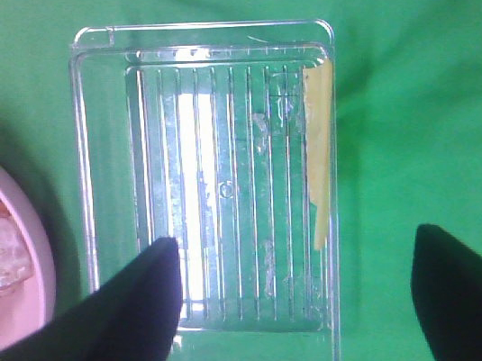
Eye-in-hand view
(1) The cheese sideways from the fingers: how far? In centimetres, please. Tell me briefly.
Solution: Probably 2.1 centimetres to the right.
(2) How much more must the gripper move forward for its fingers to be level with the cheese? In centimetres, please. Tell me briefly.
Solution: 14.6 centimetres from the fingertips.
